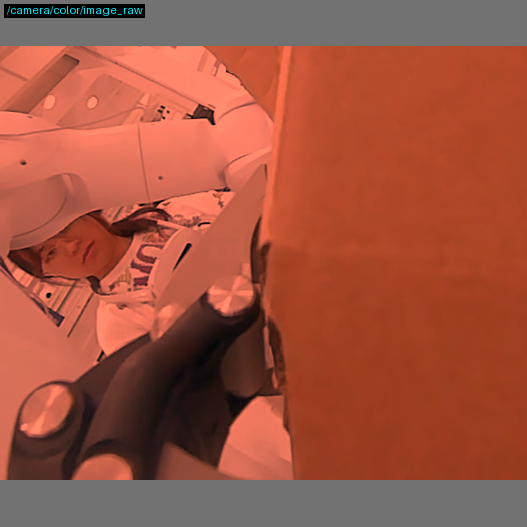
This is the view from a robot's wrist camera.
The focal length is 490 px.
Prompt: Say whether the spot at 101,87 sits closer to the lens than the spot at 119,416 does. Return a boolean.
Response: False

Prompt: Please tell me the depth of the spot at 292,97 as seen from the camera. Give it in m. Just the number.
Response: 0.07

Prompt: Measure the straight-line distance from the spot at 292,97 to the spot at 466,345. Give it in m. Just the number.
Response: 0.04

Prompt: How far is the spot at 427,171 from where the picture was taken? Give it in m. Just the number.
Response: 0.06

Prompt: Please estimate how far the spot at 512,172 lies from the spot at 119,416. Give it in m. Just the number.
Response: 0.06

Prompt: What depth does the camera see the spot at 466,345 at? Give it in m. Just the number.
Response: 0.05

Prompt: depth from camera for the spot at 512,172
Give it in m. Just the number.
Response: 0.06

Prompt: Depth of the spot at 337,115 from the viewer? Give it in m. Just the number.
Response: 0.07

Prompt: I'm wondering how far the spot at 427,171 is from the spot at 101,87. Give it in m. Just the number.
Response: 6.22

